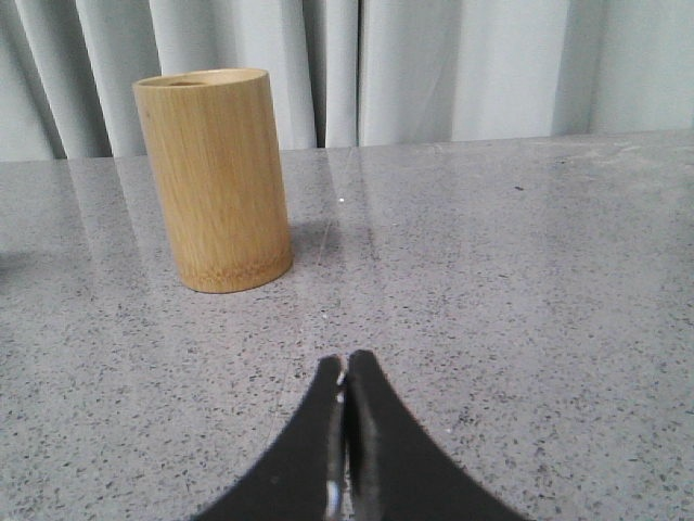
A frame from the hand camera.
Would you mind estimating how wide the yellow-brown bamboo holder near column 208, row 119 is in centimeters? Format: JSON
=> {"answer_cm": 7.5}
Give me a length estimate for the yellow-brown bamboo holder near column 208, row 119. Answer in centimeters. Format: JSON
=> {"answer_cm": 14.8}
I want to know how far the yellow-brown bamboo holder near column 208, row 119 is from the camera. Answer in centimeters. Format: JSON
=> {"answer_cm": 29.7}
